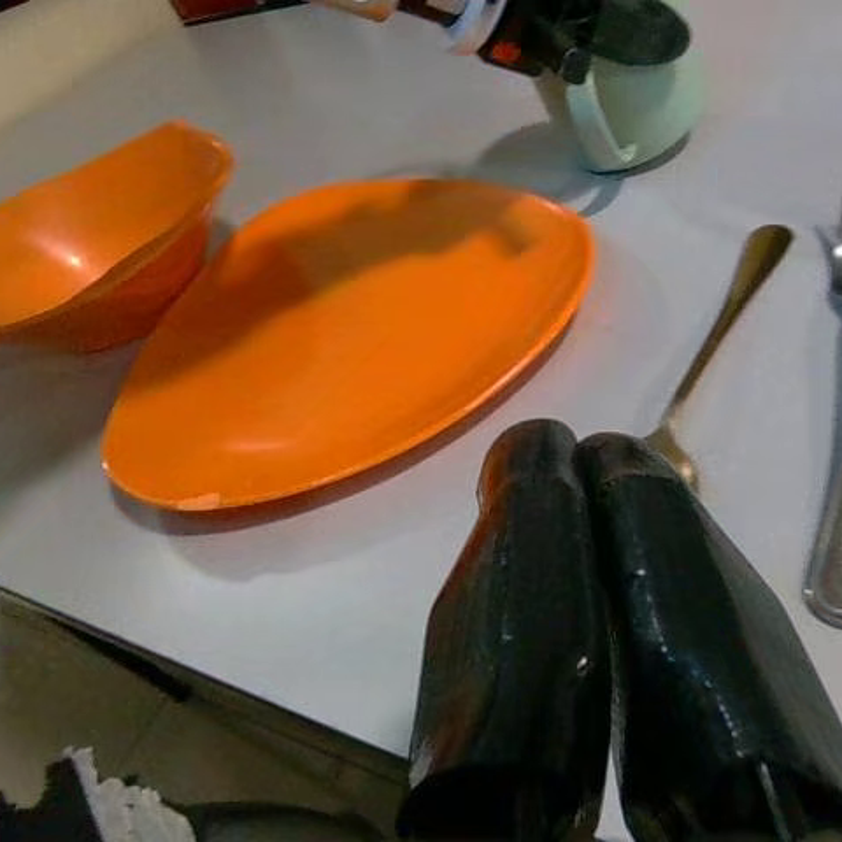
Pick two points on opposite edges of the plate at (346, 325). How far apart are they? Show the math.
Actual span ≈ 22.8 cm
Endpoints: (105, 439), (577, 217)
Span in the image = sqrt((577 - 105)^2 + (439 - 217)^2) = 522 px
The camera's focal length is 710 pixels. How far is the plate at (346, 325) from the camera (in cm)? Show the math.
Distance = focal length * actual span / span in the image = 710 * 22.8 / 522 = 31.0 cm
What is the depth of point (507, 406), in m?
0.272
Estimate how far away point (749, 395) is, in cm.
24.4
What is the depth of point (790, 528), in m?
0.206
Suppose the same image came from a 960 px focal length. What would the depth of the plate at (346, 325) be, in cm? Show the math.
Distance = focal length * actual span / span in the image = 960 * 22.8 / 522 = 41.9 cm
